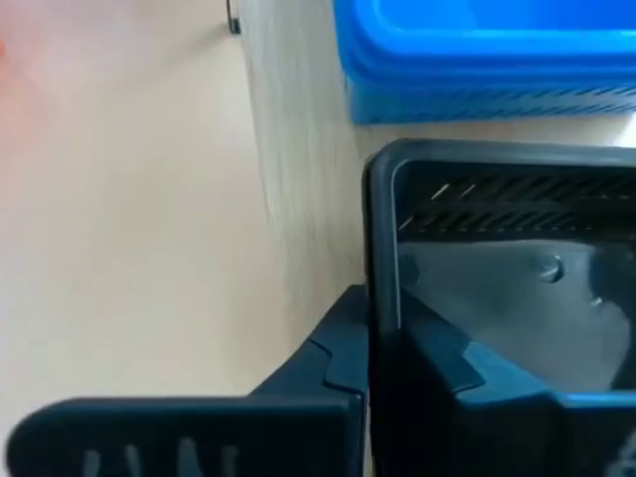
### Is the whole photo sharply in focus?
No, the picture is soft and somewhat blurry.

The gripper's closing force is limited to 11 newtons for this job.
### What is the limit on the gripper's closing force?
11 newtons

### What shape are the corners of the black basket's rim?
The corners of the rim are rounded.

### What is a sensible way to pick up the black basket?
Grip it firmly by its rim and keep it level as you lift.

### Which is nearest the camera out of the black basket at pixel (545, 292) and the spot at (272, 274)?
the black basket at pixel (545, 292)

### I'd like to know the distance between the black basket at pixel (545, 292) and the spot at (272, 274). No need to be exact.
171 mm

